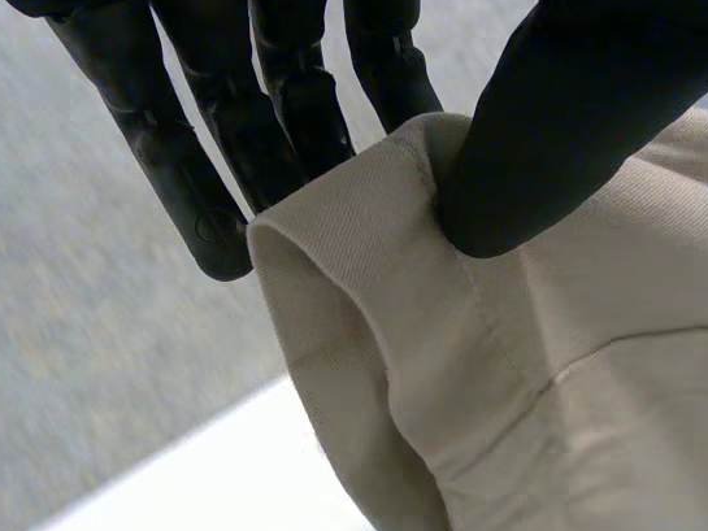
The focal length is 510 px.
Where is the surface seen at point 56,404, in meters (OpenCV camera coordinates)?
(-0.305, 0.143, 0.523)

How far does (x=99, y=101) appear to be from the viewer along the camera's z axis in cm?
54.2

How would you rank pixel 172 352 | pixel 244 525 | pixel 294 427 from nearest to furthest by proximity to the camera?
pixel 244 525, pixel 294 427, pixel 172 352

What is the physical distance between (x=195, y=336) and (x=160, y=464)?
0.448ft

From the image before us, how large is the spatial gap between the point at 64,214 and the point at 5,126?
0.10 meters

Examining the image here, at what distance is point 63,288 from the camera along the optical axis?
526 mm

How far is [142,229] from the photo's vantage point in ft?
1.82

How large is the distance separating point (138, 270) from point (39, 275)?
0.304 ft

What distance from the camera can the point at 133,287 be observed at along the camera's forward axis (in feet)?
1.80

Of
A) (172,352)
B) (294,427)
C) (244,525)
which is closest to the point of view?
(244,525)

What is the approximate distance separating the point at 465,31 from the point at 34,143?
0.55 metres

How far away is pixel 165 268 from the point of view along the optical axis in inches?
22.13

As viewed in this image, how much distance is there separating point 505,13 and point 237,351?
1.967ft

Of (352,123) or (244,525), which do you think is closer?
(244,525)

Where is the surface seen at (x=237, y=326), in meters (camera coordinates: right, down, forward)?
(-0.135, 0.071, 0.590)

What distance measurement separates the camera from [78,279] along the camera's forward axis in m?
0.53

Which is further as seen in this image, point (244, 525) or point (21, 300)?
point (21, 300)

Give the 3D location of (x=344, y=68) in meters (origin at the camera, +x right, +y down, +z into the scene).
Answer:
(-0.011, -0.248, 0.641)

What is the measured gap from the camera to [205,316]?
57.8 centimetres

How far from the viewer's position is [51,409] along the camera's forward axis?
521 mm

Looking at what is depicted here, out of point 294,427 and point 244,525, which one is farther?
point 294,427

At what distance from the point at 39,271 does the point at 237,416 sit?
25.1 cm

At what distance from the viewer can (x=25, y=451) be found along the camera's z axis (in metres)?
0.51
